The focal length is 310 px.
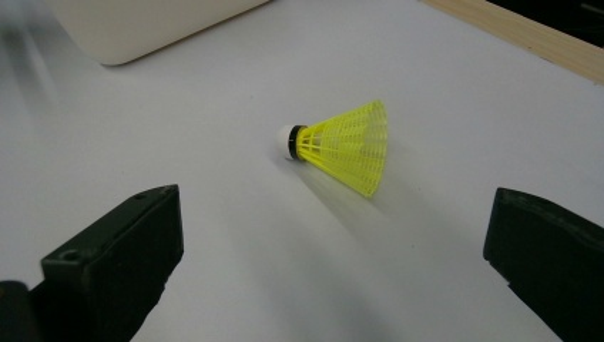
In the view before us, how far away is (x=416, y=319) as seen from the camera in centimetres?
17.7

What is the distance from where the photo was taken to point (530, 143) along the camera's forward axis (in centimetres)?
24.6

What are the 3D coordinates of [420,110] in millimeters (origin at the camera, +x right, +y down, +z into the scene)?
(105, -53, 271)

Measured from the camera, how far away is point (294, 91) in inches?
11.44

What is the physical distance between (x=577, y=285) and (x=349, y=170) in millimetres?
135

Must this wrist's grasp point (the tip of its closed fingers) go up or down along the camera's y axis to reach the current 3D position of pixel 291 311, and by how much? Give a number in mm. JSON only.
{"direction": "down", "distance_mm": 77}

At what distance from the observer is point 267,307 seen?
0.186m

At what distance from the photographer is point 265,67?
12.32 inches

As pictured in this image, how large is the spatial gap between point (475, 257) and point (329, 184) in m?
0.106

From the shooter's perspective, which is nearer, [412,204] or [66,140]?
[412,204]

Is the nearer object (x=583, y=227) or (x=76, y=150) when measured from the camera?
(x=583, y=227)

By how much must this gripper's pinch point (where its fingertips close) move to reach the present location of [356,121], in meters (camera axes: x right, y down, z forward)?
(0.026, -0.037, 0.083)

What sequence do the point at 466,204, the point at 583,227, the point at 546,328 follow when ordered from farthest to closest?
the point at 466,204, the point at 546,328, the point at 583,227

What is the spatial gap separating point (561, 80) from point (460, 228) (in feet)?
0.649

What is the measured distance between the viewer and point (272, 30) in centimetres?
34.8

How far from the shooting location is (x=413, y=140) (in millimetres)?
253

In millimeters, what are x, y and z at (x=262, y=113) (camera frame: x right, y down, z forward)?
(-34, -51, 276)

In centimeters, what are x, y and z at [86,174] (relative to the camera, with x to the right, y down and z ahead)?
(-17.4, 0.3, 24.9)

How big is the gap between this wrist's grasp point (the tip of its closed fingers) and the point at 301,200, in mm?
114

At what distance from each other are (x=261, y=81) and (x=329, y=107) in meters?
0.074

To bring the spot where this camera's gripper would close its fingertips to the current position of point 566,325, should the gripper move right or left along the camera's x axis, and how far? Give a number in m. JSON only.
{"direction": "right", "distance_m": 0.051}

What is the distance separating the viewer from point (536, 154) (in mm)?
240

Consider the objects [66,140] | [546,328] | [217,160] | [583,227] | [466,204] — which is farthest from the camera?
[66,140]

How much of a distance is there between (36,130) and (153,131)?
0.111 meters

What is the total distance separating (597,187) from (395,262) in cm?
16.3

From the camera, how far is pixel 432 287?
0.187 meters
